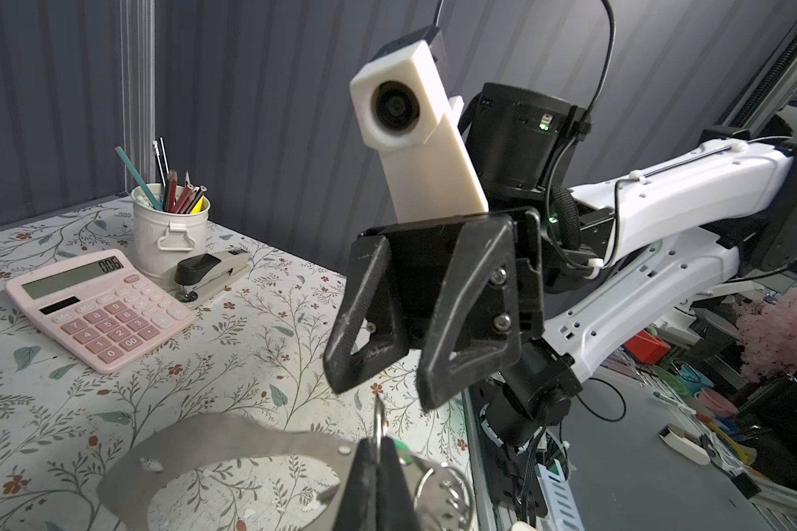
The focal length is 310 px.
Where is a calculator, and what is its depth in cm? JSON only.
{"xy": [88, 299], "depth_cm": 36.5}
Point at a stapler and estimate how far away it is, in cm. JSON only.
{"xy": [208, 271], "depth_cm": 44.4}
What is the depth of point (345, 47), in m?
0.538
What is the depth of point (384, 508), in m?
0.067
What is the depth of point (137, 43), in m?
0.557
